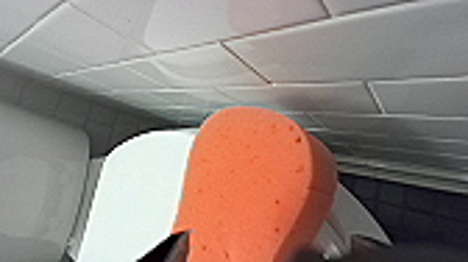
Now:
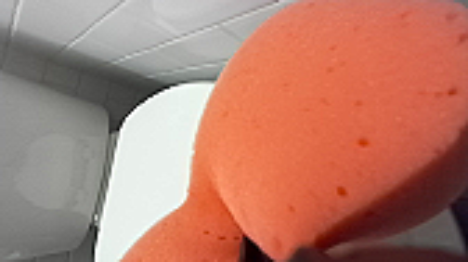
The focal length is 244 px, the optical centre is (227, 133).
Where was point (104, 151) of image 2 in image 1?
[83, 178]
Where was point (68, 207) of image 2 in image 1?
[39, 235]
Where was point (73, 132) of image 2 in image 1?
[52, 158]
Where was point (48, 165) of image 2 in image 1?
[24, 193]
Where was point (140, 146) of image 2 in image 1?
[123, 181]
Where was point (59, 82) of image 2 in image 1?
[39, 101]
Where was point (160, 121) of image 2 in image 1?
[145, 161]
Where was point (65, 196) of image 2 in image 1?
[38, 224]
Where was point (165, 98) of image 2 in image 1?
[152, 140]
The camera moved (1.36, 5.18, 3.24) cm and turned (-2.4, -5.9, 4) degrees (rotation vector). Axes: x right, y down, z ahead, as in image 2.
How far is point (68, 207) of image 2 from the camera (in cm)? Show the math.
Same point in image 1: (39, 235)
Lens distortion: small
Without the rotation = (39, 235) rotated by (2.4, 5.9, -4) degrees = (85, 228)
Shift in y = 228 - 207 = 21 px
Pixels from centre = 228 - 133 = 95 px
Depth = (focal length · move down - pixels from centre · move ahead) / shift = (244 · 5.18 - 95 · 3.24) / 21 = (1263.92 - 307.8) / 21 = 956.12 / 21 = 45.5 cm
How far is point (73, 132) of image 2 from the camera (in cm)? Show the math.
Same point in image 1: (52, 158)
Lens distortion: small
Without the rotation = (52, 158) rotated by (2.4, 5.9, -4) degrees = (90, 157)
Shift in y = 157 - 132 = 25 px
Pixels from centre = 157 - 133 = 24 px
Depth = (focal length · move down - pixels from centre · move ahead) / shift = (244 · 5.18 - 24 · 3.24) / 25 = (1263.92 - 77.76) / 25 = 1186.16 / 25 = 47.4 cm
